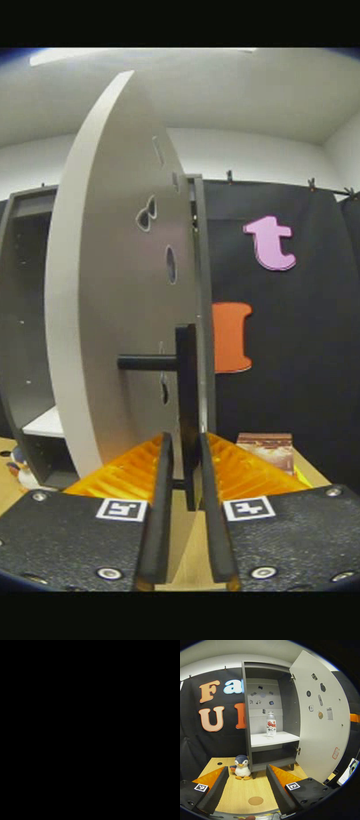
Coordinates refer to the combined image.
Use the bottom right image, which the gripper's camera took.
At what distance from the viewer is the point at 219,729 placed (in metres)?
0.77

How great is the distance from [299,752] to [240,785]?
510 millimetres

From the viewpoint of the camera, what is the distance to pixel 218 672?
0.63 meters

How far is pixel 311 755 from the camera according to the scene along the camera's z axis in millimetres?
436

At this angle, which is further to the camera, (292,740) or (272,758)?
(272,758)

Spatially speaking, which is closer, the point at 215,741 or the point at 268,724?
the point at 268,724

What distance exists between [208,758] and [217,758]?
0.24 meters

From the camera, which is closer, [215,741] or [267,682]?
[267,682]

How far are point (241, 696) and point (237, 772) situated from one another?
0.85 metres

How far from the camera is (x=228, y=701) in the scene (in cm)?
75.2

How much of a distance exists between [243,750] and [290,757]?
0.56 m

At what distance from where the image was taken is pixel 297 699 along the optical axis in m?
0.53

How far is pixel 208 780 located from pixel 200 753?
3.560 ft

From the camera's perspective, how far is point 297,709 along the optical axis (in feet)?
1.84

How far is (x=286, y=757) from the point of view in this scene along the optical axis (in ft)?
2.13

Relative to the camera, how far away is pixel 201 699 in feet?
2.04

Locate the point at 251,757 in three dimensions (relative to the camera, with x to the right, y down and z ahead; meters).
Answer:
(-0.102, 0.184, 0.445)

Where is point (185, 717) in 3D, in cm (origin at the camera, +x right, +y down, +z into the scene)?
(-92.8, -18.0, 52.3)

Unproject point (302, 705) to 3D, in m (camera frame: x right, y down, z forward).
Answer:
(0.228, -0.178, 0.491)

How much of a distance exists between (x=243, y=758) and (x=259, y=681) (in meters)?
0.79

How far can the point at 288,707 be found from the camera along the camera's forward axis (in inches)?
26.35
